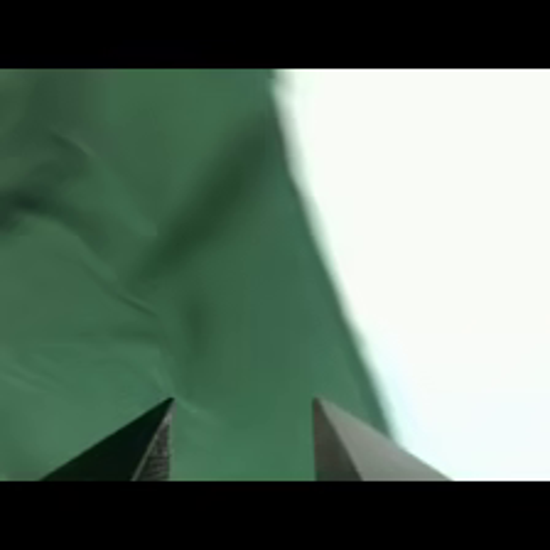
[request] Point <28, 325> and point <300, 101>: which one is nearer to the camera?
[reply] Point <300, 101>
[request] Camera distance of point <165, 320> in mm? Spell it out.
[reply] Three hundred seventy-two millimetres
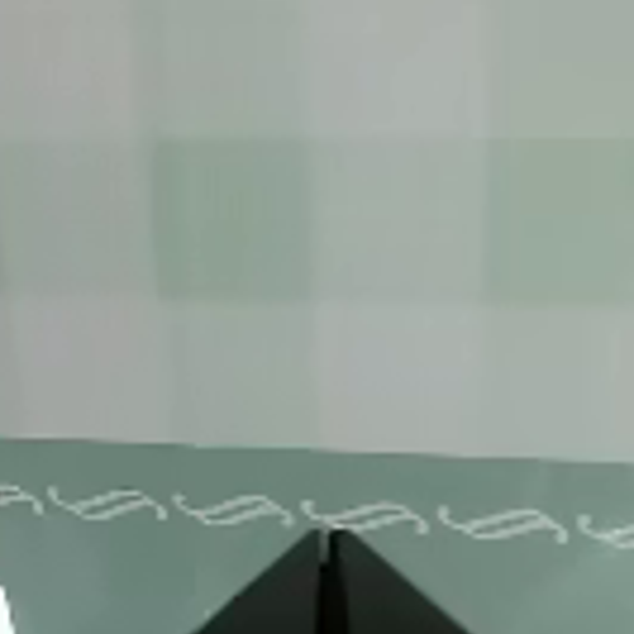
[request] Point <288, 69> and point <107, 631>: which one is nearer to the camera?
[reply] Point <288, 69>
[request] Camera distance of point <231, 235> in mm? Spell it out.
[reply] Two hundred seventy-five millimetres
